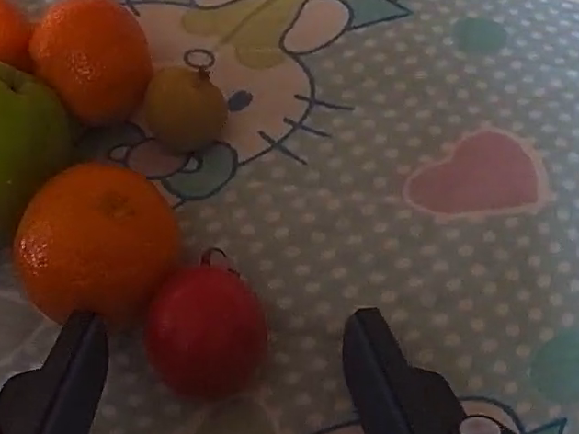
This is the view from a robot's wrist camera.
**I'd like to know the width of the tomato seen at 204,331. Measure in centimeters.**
about 2.7 centimeters

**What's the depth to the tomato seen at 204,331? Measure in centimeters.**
about 11.3 centimeters

